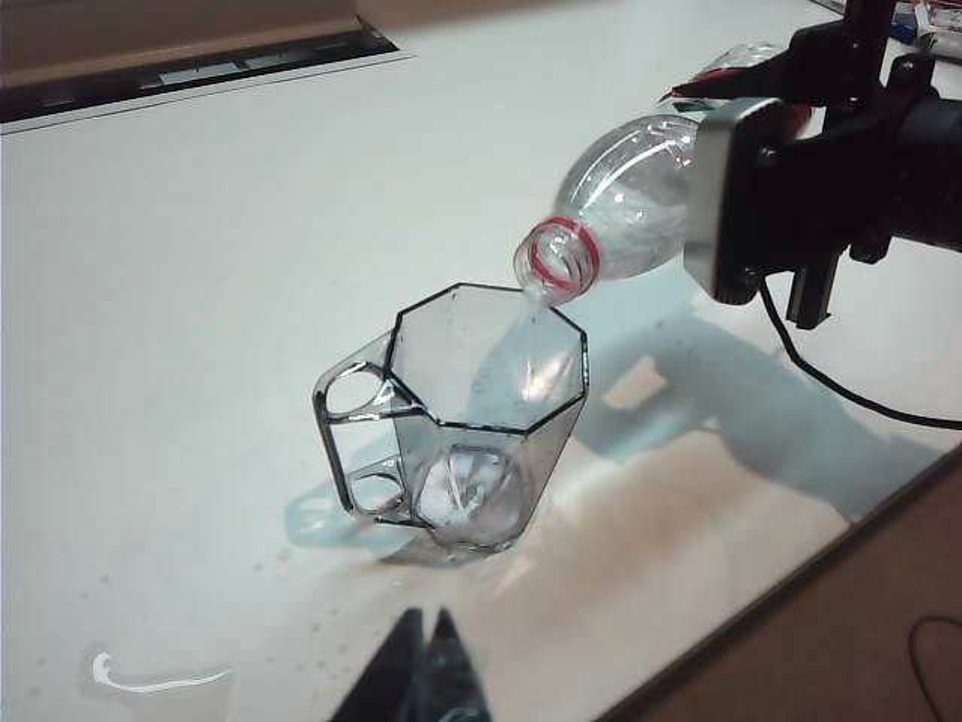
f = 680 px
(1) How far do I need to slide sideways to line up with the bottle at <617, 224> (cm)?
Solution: 5.6 right
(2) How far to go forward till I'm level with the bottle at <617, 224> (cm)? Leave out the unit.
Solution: 19.8
